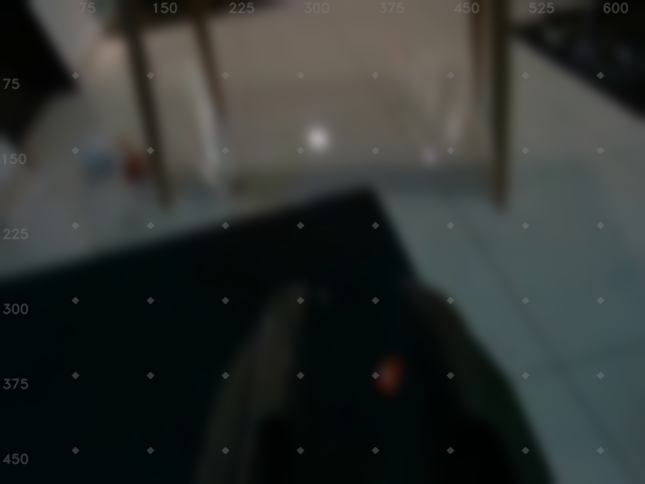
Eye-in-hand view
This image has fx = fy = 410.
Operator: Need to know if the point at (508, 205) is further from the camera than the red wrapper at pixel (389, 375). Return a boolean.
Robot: true
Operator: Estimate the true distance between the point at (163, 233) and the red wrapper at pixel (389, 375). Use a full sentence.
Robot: The real-world distance between the point at (163, 233) and the red wrapper at pixel (389, 375) is approximately 79.7 cm.
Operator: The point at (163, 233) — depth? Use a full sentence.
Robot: In this image, the depth of the point at (163, 233) is roughly 124.4 cm.
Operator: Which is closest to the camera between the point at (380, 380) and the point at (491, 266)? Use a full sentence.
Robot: Of the point at (380, 380) and the point at (491, 266), the lower depth value goes to the point at (380, 380).
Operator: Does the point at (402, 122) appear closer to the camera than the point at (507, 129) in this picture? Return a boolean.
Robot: false
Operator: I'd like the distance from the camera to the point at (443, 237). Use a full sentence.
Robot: The distance from the camera to the point at (443, 237) comes out to 108.4 cm.
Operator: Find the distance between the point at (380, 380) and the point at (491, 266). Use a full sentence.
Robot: Measured in 3D, the distance from the point at (380, 380) to the point at (491, 266) is 40.4 cm.
